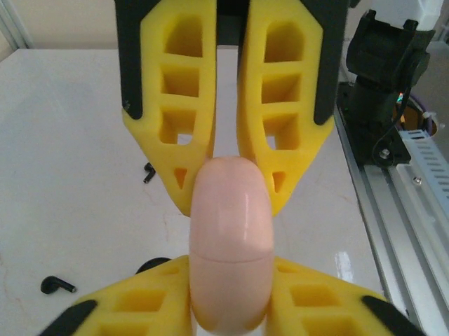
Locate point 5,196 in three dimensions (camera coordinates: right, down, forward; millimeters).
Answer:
(-283, 37, 353)

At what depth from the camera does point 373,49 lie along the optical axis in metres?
0.328

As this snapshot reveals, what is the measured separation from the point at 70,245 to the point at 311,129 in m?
0.312

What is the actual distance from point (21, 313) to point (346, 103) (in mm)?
499

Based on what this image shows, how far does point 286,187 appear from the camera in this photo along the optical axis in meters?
0.083

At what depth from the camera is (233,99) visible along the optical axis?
0.484 meters

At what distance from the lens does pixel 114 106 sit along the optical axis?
1.587 feet

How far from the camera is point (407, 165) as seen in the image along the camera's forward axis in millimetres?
363

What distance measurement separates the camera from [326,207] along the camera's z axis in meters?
0.324

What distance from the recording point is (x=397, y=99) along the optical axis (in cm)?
38.0

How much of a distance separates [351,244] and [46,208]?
359 millimetres

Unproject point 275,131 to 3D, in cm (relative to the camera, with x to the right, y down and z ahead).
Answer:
(1.7, -1.2, 9.3)

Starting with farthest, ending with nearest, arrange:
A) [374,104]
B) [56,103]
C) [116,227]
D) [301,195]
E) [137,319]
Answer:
[56,103], [374,104], [301,195], [116,227], [137,319]

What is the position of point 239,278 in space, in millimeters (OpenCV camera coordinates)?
(3, 23, 57)

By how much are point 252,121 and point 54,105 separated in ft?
1.738

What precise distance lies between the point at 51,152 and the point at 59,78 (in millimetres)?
236

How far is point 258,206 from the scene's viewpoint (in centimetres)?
6.4

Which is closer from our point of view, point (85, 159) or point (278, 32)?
point (278, 32)

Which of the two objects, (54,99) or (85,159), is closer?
(85,159)

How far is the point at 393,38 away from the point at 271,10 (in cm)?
31.6

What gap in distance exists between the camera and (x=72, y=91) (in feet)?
1.712

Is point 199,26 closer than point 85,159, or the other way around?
point 199,26

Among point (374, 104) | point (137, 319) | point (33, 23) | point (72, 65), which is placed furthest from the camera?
point (33, 23)
